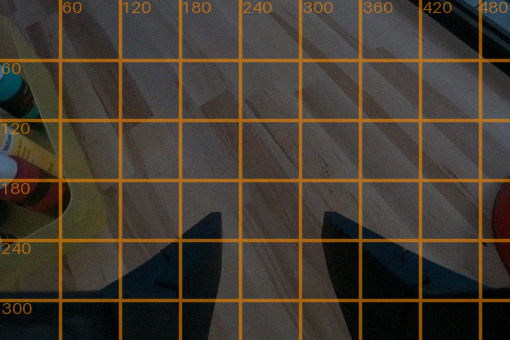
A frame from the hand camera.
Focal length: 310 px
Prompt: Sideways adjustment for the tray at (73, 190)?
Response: 0.141 m left

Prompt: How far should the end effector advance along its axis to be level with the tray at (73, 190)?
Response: approx. 0.110 m

